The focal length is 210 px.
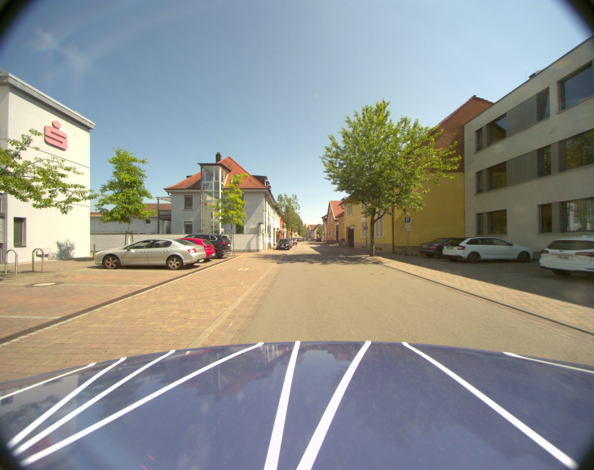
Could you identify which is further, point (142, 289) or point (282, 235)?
point (282, 235)

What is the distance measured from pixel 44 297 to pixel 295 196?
1020 inches

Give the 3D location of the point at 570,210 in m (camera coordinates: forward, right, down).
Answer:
(11.09, 14.49, -1.43)

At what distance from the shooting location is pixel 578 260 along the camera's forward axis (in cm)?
657

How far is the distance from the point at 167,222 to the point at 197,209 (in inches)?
308

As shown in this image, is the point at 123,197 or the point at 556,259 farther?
the point at 123,197

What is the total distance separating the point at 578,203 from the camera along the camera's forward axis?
1076 cm

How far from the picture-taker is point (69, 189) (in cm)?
768

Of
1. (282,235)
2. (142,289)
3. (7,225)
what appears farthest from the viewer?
(282,235)

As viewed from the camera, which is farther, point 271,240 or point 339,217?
point 339,217

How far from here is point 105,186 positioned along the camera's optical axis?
12149 millimetres

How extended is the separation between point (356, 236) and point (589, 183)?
65.7ft

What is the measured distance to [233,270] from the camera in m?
10.5

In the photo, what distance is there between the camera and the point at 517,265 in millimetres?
11040

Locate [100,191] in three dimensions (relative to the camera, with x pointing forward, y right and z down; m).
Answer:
(11.85, -11.21, -2.62)

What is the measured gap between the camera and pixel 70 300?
17.7 ft

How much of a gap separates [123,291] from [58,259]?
11.2 metres

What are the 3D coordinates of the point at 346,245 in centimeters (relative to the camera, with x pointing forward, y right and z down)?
(3440, 793, 135)

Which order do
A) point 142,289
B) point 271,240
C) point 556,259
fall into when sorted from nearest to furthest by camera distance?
1. point 142,289
2. point 556,259
3. point 271,240

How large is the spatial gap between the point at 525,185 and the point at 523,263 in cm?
529

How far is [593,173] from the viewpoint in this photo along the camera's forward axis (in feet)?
32.5

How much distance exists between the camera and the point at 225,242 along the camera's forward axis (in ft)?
47.7

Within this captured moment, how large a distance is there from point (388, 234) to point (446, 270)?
372 inches
